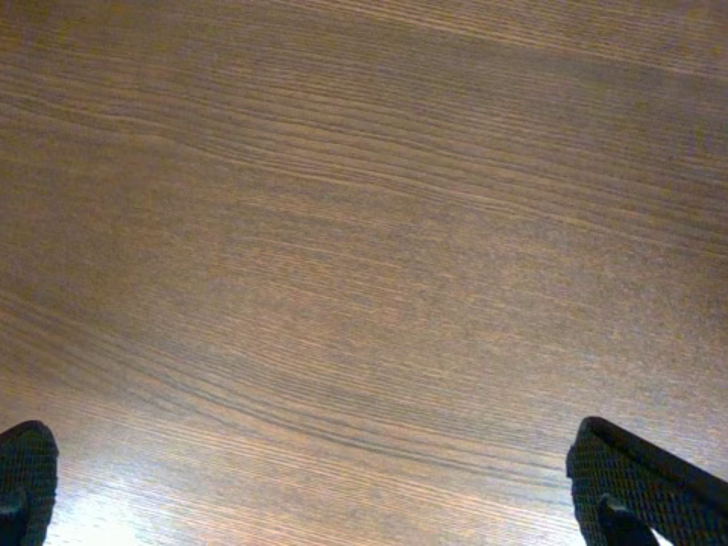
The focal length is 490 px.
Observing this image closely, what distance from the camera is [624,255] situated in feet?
1.02

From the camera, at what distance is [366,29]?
314mm

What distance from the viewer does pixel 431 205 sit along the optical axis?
1.028ft

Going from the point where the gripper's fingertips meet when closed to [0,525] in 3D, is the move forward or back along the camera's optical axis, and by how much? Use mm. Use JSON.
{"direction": "back", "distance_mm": 28}

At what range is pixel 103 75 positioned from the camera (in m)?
0.32

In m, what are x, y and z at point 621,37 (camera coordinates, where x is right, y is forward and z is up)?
(0.156, 0.310, 0.144)

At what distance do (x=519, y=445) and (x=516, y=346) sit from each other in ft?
0.20

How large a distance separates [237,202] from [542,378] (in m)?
0.22

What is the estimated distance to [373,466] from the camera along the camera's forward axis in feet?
1.03

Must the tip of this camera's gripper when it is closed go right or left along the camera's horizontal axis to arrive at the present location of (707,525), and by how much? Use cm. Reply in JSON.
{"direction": "right", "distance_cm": 5.1}

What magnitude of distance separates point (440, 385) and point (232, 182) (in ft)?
0.61

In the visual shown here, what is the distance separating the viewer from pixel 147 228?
0.32 meters

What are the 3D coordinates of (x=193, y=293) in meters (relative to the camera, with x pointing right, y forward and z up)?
(-0.113, 0.317, -0.014)

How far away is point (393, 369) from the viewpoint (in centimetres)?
31.4

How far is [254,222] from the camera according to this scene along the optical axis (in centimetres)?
31.6

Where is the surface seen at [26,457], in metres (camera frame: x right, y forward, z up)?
(-0.056, 0.077, -0.030)

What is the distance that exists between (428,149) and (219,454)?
23.9 cm

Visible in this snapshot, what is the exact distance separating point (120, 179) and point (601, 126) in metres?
0.31

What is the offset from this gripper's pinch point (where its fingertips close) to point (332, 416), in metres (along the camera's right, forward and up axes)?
(-0.013, 0.220, -0.058)

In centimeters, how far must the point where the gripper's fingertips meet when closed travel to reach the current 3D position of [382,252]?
22.5

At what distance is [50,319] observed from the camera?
1.048 feet

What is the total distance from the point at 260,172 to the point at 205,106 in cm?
5.7
